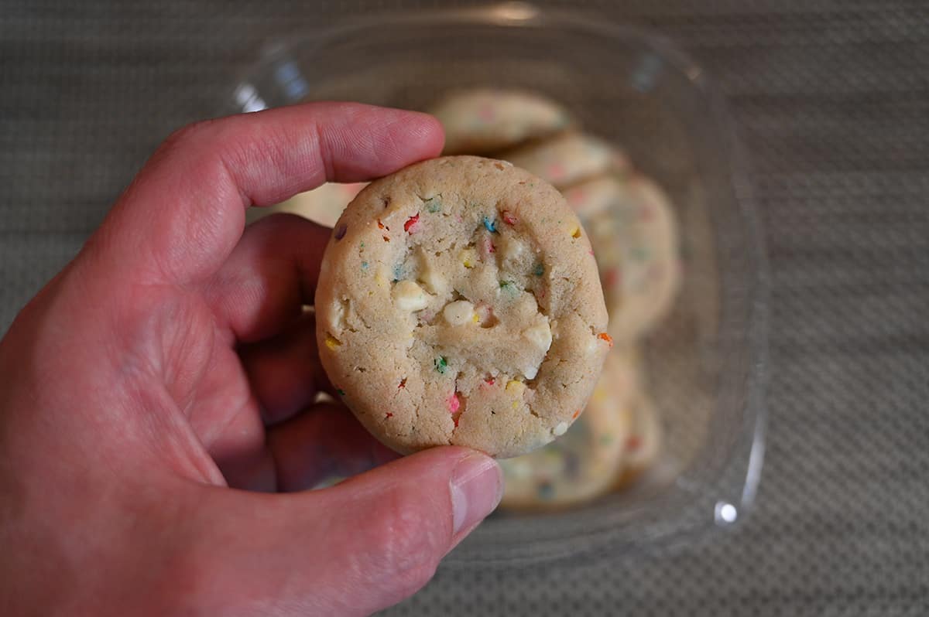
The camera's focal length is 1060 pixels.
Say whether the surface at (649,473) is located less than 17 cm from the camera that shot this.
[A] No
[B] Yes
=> [A]
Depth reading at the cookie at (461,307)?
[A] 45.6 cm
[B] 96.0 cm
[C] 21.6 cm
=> [C]
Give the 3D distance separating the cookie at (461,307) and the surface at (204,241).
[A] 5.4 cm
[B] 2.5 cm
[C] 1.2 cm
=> [A]
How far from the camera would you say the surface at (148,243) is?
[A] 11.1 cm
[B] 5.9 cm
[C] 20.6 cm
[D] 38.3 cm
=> [C]
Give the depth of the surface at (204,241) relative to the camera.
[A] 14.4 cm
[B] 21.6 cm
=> [B]
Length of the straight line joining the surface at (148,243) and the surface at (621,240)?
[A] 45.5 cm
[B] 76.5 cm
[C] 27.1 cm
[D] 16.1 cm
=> [D]
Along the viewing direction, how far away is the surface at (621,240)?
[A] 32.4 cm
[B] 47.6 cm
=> [A]
